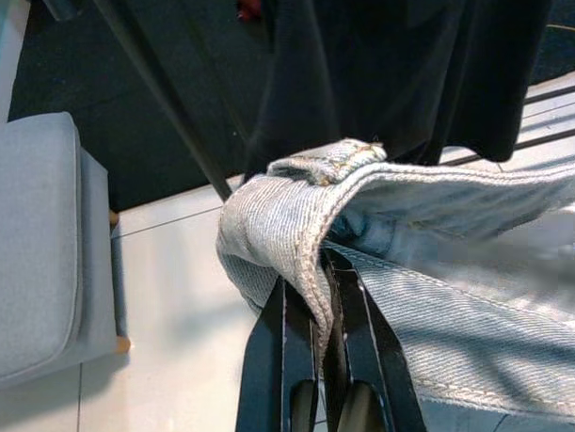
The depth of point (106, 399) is 0.86 m.
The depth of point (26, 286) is 0.62 m.
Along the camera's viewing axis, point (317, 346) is 0.07 m out.
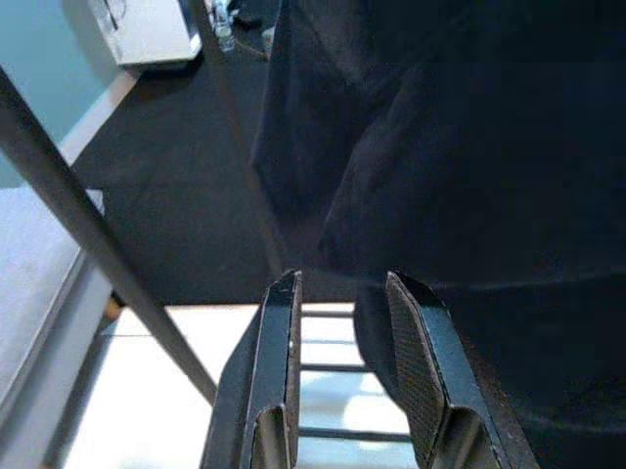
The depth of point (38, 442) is 0.65 m.
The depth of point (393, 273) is 0.10 m.
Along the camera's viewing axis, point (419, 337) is 0.08 m out.
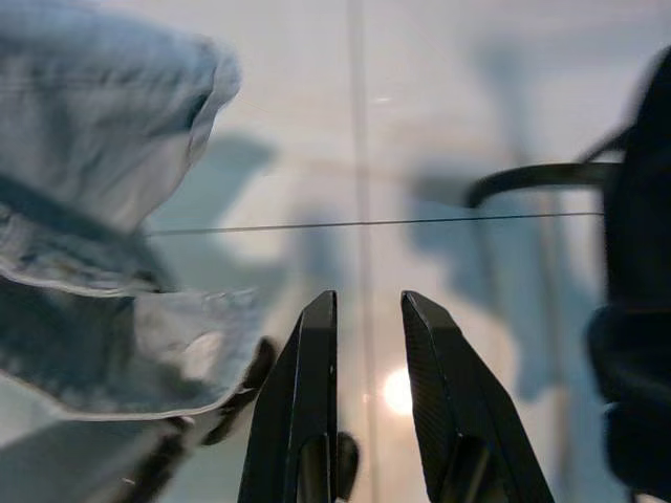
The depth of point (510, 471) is 0.06 m.
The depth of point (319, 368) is 0.08 m.
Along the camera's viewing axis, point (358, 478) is 0.63 m out.
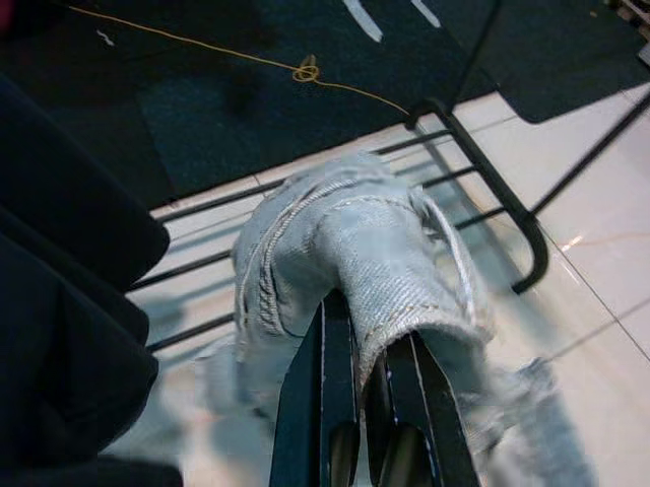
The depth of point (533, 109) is 1.12 m.
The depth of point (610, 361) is 0.81 m.
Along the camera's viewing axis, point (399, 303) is 0.08 m out.
